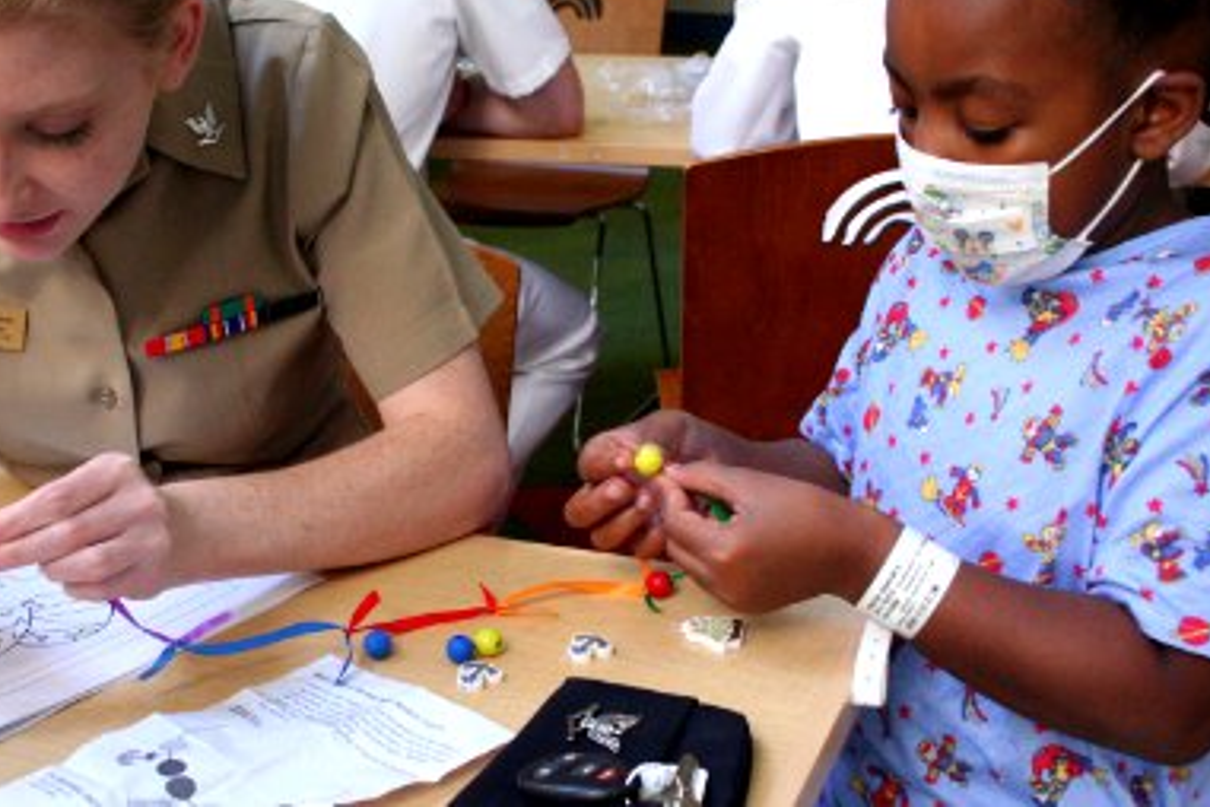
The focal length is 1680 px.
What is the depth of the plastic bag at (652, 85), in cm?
346.3
